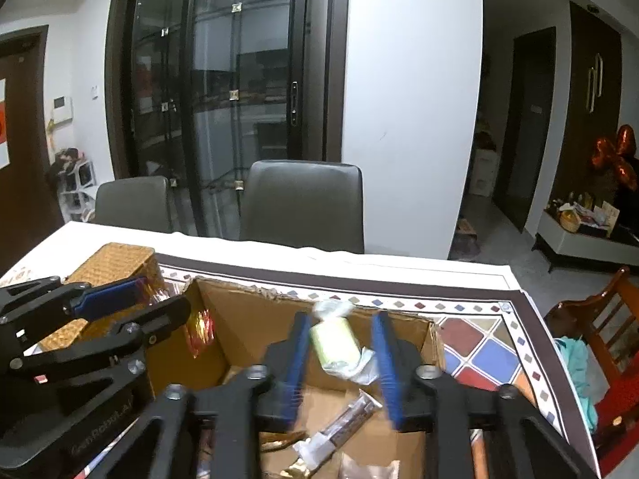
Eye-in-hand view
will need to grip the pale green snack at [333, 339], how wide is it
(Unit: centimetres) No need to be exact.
2 centimetres
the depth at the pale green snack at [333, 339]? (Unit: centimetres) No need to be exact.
12 centimetres
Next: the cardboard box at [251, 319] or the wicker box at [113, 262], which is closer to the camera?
the cardboard box
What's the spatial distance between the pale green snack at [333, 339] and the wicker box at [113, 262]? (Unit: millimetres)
451 millimetres
